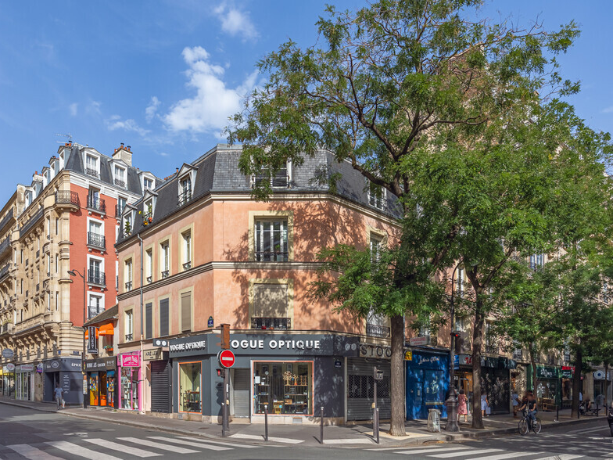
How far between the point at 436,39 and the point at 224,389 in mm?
13546

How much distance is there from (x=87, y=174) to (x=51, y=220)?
443 cm

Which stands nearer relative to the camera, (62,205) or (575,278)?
(575,278)

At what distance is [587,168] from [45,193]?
128ft

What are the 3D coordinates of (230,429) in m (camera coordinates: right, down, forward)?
(-2.70, 7.03, 20.78)

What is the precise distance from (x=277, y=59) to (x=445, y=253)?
316 inches

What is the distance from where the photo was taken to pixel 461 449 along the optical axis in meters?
16.7

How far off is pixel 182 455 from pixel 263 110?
9.92 meters

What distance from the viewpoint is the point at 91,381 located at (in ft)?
121

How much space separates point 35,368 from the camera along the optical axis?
4425 cm

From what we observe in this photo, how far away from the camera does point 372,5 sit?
17.6m

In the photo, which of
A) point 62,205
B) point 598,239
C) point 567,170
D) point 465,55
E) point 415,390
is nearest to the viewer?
point 465,55

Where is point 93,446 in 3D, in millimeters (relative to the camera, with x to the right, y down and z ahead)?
(-5504, 5584, 15126)

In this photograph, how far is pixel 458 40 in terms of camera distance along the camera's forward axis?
17.6 m

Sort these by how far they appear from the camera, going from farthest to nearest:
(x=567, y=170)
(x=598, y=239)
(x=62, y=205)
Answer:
(x=62, y=205) → (x=598, y=239) → (x=567, y=170)

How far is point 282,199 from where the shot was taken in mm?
24159

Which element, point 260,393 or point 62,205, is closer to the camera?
point 260,393

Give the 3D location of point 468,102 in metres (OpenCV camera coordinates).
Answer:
(5.17, -4.05, 18.87)

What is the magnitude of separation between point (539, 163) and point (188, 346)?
1548 cm

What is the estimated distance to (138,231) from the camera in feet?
99.9

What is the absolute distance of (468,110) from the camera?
1883cm

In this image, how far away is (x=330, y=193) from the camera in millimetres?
23817
